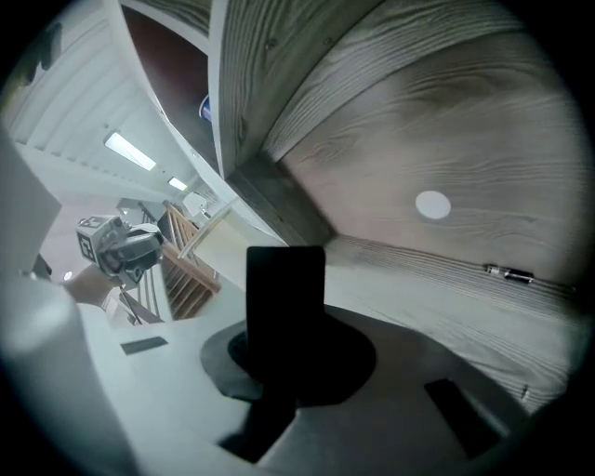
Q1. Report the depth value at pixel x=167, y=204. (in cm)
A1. 310.1cm

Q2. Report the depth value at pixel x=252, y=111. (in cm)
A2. 12.5cm

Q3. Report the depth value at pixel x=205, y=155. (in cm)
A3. 27.8cm

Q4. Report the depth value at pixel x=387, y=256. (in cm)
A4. 27.1cm

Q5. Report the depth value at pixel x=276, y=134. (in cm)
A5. 23.8cm

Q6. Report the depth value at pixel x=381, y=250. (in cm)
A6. 29.1cm

